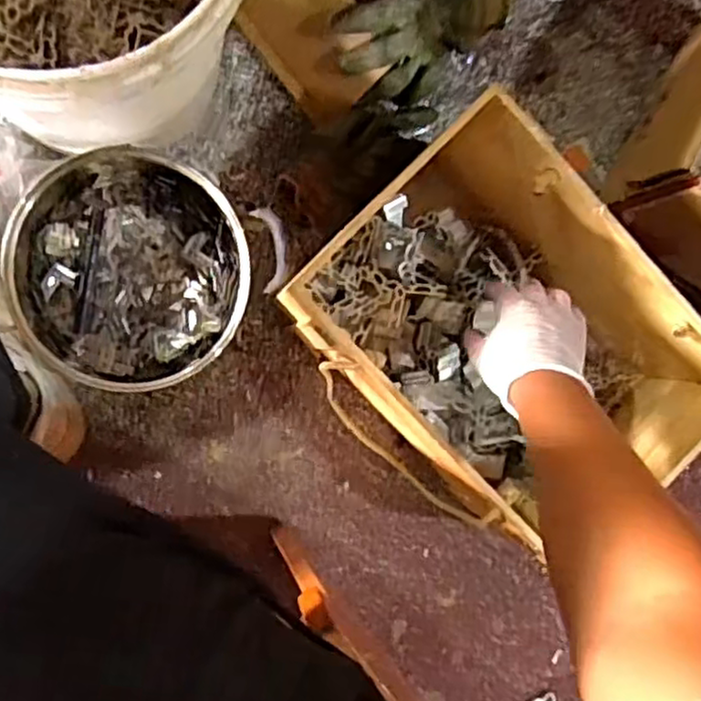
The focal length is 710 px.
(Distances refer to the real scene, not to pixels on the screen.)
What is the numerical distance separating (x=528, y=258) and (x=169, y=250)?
386 millimetres

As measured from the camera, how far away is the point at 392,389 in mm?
617

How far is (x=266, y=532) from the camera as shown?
78.9 cm

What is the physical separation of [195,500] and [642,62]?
0.729 metres

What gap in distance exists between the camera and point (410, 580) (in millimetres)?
837

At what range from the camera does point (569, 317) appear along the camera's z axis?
656mm

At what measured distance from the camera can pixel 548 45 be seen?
85.9cm

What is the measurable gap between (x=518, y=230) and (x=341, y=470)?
33.0 centimetres

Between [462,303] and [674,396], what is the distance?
24.2cm

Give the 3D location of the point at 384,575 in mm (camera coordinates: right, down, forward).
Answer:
(39, 266, 830)

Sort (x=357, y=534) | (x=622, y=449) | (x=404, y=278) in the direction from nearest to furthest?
1. (x=622, y=449)
2. (x=404, y=278)
3. (x=357, y=534)

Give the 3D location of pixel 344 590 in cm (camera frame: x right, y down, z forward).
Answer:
(-0.8, 28.0, 81.8)

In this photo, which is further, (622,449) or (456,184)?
(456,184)

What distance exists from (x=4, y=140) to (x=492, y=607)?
73.5 cm

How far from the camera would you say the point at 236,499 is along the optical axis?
0.798 metres

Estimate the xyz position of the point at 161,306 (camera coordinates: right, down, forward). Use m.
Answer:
(-0.203, -0.046, 0.755)

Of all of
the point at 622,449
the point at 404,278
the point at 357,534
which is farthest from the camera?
the point at 357,534

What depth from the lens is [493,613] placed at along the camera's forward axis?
84.2 centimetres

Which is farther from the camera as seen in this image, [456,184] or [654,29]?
[654,29]

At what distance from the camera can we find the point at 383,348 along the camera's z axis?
2.572 feet

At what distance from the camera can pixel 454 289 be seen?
760 millimetres

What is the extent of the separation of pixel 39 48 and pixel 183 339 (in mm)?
329
